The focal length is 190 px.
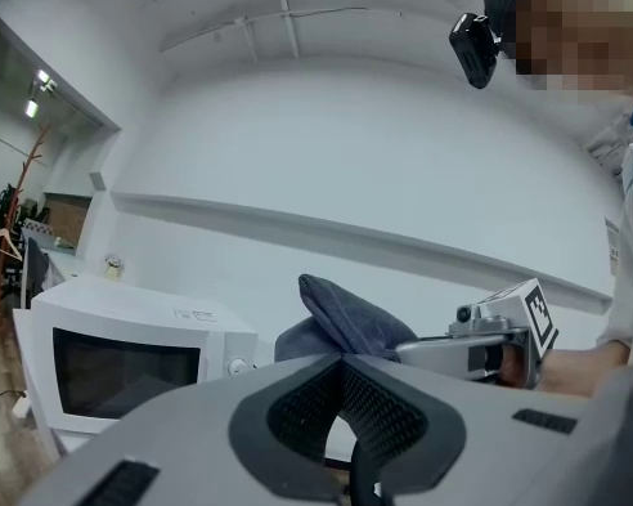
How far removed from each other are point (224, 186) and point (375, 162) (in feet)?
2.97

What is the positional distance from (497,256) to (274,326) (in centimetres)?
132.8

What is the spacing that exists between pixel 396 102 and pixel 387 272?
3.590 feet

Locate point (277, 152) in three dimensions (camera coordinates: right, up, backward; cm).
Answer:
(-24.4, 60.4, -110.8)

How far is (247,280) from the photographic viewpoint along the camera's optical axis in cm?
115.5

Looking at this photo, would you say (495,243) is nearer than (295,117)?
Yes

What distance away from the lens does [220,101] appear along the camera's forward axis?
136.1 cm

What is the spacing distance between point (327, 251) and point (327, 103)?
965mm

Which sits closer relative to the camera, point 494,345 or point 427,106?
point 494,345

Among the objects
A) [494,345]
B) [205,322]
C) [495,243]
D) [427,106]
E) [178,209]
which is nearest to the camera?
[494,345]

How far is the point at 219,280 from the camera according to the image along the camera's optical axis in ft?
3.90

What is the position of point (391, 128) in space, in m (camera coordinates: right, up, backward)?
(0.427, 0.750, -0.992)

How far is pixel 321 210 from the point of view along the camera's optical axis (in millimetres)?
1005

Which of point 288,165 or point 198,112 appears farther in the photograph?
point 198,112

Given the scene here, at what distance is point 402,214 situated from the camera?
0.93 metres

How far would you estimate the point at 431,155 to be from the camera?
92.9 cm

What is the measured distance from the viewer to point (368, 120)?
102.5cm

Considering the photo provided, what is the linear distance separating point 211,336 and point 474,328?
420 millimetres

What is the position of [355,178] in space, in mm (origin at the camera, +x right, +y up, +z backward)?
(204, 404, -994)

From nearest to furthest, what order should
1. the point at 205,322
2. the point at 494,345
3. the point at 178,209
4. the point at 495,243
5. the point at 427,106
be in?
the point at 494,345, the point at 205,322, the point at 495,243, the point at 427,106, the point at 178,209

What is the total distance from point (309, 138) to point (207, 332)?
44.44 inches

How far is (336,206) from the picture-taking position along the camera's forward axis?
0.99 meters

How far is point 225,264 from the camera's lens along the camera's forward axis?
1.20m
